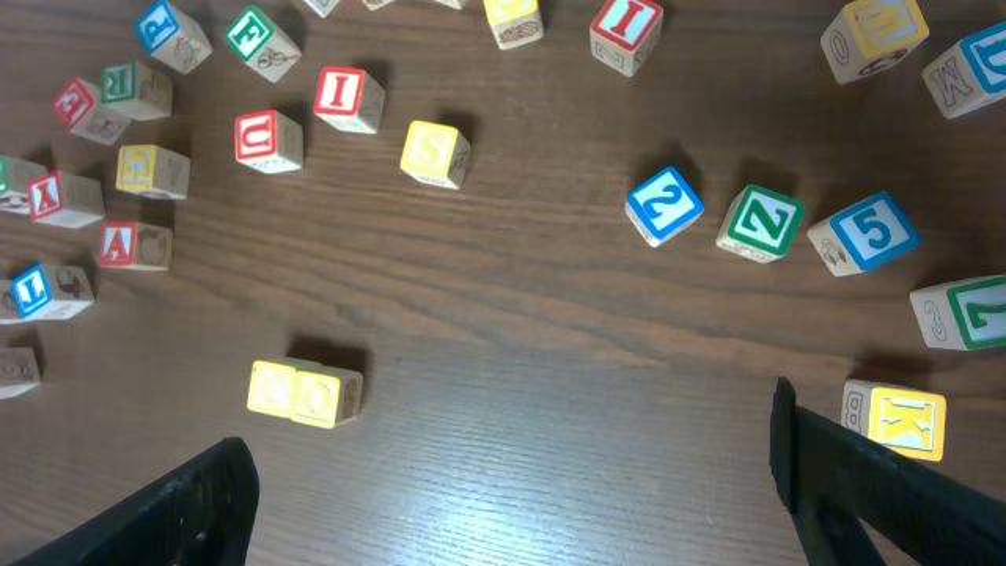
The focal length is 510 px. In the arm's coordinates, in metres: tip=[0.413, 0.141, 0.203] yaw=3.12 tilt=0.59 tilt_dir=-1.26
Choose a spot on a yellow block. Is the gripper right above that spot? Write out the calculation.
Yellow block: at (906, 411)
Going straight down, the gripper lands at: (574, 387)
Gap right in the image ≈ 0.155 m
Gap up in the image ≈ -0.006 m
Image right, in the arm's axes = (cos(yaw), sin(yaw)) = (cos(3.12), sin(3.12)) = (-1.000, 0.022)
Image up, in the arm's axes = (-sin(yaw), cos(yaw)) = (-0.022, -1.000)
Move = gap right · image right + gap up · image up = 0.155 · (-1.000, 0.022) + (-0.006) · (-0.022, -1.000) = (-0.155, 0.009) m
Target = tip + move = (0.413, 0.141) + (-0.155, 0.009) = (0.258, 0.150) m
Distance to move = √((-0.155)² + 0.009²) = 0.155 m
Lined up (within 0.02 m)? 0.155 ≥ 0.02, so no
